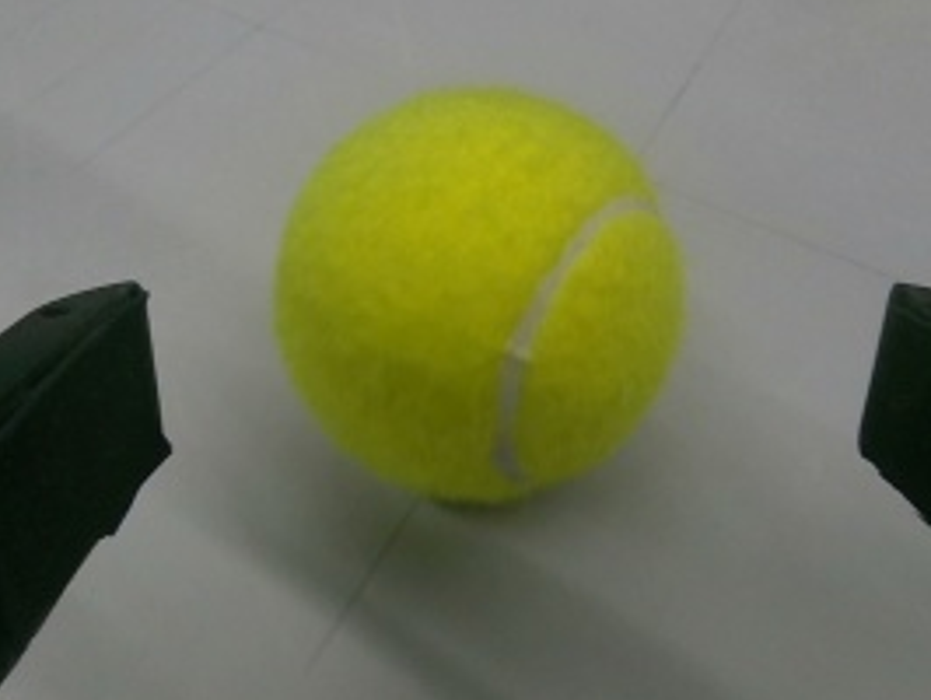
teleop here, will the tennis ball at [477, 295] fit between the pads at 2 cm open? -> Nope.
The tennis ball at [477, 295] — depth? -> 9.7 cm.
